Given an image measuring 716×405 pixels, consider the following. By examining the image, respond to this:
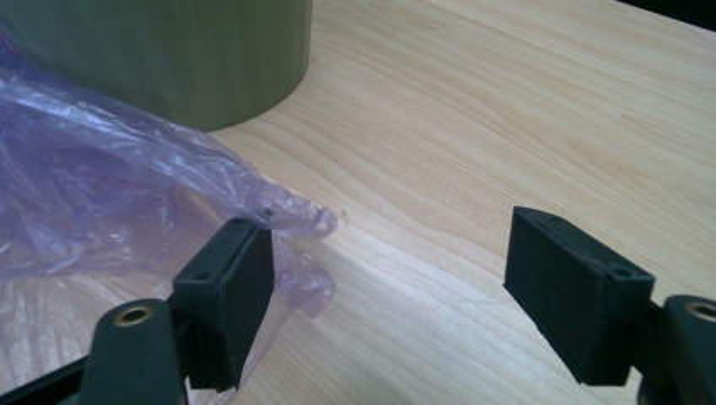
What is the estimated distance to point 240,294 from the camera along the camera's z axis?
7.5 centimetres

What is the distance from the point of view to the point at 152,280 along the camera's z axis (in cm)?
15.6

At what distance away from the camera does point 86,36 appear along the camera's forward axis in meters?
0.161

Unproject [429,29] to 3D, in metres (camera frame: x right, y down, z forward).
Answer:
(0.060, -0.143, 0.303)

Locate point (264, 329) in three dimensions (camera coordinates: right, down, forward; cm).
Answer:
(-3.8, 5.2, 14.9)

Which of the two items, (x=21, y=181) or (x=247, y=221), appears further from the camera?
(x=21, y=181)

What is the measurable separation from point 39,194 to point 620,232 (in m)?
0.290

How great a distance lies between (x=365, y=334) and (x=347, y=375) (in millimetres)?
17

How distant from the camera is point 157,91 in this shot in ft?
0.614

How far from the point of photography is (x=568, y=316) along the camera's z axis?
0.077m

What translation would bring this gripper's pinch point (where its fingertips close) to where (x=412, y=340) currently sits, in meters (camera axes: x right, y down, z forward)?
(0.014, 0.050, 0.039)

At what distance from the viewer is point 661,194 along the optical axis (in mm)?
211

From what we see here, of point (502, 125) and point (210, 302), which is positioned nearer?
point (210, 302)

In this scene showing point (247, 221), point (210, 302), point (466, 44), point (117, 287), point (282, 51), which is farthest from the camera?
point (466, 44)

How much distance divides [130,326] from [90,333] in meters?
0.110

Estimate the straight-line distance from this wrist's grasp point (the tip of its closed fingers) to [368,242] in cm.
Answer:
6.6

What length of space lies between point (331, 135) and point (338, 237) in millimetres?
70

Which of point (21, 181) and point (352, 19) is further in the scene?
point (352, 19)

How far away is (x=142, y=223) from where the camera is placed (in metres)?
0.172

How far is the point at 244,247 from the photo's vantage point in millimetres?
80

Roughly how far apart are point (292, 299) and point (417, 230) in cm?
6.9

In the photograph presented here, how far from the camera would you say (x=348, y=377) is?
0.462 ft

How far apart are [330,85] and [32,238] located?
180 mm

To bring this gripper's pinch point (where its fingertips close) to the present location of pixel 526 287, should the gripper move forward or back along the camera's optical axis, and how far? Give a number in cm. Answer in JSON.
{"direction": "back", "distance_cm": 2.0}

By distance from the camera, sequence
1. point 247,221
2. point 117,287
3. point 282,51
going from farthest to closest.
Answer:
point 282,51 → point 117,287 → point 247,221

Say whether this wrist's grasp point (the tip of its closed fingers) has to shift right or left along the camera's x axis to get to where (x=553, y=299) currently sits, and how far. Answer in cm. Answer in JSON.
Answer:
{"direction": "right", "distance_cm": 3.5}

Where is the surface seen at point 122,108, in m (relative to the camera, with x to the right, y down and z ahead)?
(-0.123, -0.049, 0.191)
